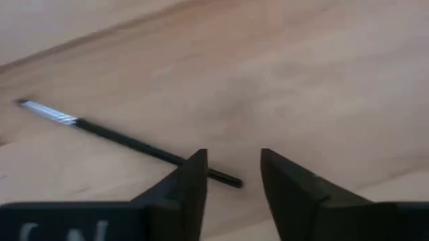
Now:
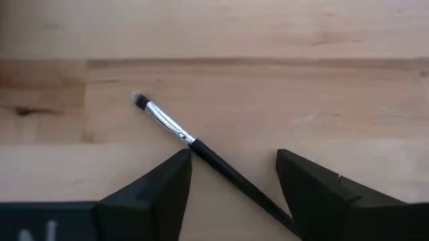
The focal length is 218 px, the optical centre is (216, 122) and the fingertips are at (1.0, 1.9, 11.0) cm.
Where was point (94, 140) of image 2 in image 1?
[5, 141]
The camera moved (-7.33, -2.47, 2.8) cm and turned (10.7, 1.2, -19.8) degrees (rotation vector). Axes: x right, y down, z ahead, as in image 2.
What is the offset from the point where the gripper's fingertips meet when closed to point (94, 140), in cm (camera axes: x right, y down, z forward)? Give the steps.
In image 1: (5, 141)
Lens distortion: small
Without the rotation = (5, 141) rotated by (-10.7, -1.2, 19.8) degrees = (-5, 107)
Parallax in x = -5 - 94 = -99 px
Pixels from centre = -5 - 216 = -221 px
Depth = (focal length * move right - pixels from centre * move ahead) / parallax = (218 * (-7.33) - (-221) * 2.8) / (-99) = (-1597.94 - (-618.8)) / (-99) = -979.14 / (-99) = 9.9 cm
Right of the camera = (x - centre x) * depth / focal length = (94 - 216) * 9.9 / 218 = -5.5 cm
Down from the camera = (y - centre y) * depth / focal length = (140 - 122) * 9.9 / 218 = 0.8 cm
Offset = (right, down, depth) - fingertips = (-5.5, 0.8, 9.9) - (1.0, 1.9, 11.0) = (-6.5, -1.1, -1.1) cm
Between the fingers? no
